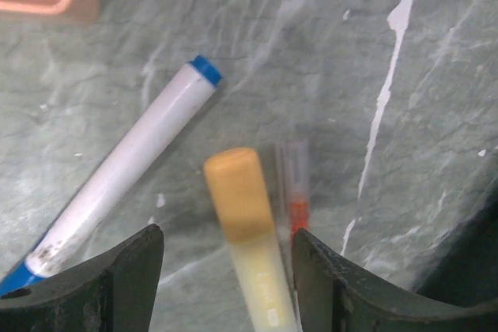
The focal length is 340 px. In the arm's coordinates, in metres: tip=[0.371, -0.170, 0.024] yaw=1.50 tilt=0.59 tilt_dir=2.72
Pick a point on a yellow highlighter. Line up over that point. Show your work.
Yellow highlighter: at (233, 173)
Where the gripper would land: (225, 228)
Gap right in the image ≈ 0.003 m
Gap up in the image ≈ 0.026 m
Image right, in the arm's axes = (cos(yaw), sin(yaw)) = (cos(1.50), sin(1.50)) = (0.071, 0.997)
Image up, in the arm's axes = (-sin(yaw), cos(yaw)) = (-0.997, 0.071)
Move = gap right · image right + gap up · image up = 0.003 · (0.071, 0.997) + 0.026 · (-0.997, 0.071) = (-0.026, 0.005) m
New position = tip + move = (0.371, -0.170) + (-0.026, 0.005) = (0.345, -0.165) m
Length of the move = √((-0.026)² + 0.005²) = 0.026 m
Lined up before the move (within 0.02 m)? 0.026 ≥ 0.02, so no
